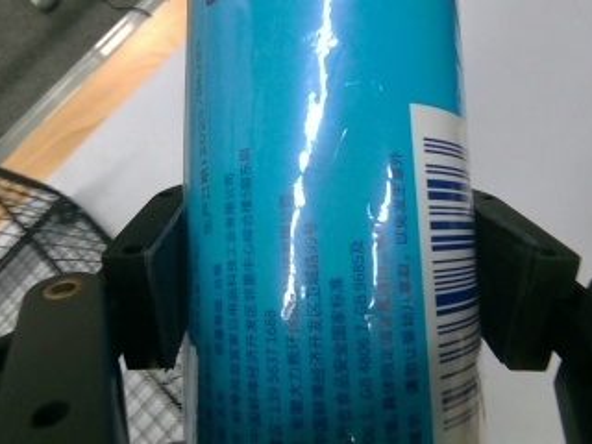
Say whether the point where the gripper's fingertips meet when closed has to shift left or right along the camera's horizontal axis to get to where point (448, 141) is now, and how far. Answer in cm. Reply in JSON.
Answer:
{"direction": "right", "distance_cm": 2.0}

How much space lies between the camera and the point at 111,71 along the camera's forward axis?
38.7 centimetres

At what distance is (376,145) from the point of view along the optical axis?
0.233 feet

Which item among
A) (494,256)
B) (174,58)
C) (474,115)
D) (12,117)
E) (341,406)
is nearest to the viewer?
(341,406)

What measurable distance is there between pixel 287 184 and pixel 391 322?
0.03 m

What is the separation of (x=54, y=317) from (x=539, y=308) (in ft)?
0.28

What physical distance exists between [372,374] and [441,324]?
0.02 metres

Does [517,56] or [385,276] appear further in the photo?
[517,56]

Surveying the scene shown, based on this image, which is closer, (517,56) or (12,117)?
(517,56)

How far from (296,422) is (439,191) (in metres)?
0.05

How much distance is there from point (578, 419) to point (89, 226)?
1.093 ft

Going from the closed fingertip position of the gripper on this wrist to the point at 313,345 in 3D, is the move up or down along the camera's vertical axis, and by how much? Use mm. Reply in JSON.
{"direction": "down", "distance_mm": 19}

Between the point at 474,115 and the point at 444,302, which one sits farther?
the point at 474,115

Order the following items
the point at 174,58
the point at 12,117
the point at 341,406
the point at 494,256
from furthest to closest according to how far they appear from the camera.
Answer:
the point at 12,117
the point at 174,58
the point at 494,256
the point at 341,406

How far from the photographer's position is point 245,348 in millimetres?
71

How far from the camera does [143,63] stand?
0.38 m

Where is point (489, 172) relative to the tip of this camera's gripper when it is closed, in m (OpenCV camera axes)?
(0.132, -0.038, 0.183)

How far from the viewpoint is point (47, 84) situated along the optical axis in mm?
1271

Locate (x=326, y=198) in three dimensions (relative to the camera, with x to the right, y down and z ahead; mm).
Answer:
(5, -4, 70)

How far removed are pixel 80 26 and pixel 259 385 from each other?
1.56 m

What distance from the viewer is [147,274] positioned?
7.3 cm

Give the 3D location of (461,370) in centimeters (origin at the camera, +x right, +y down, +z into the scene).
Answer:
(3.1, 2.8, 7.5)

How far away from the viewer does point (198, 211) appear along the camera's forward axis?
0.08 meters

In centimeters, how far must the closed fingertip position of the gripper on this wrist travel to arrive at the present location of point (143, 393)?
24.0

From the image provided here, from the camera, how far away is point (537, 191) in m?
0.29

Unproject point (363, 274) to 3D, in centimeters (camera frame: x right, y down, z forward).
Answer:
(1.2, 0.9, 6.9)

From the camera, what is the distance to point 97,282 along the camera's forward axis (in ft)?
0.24
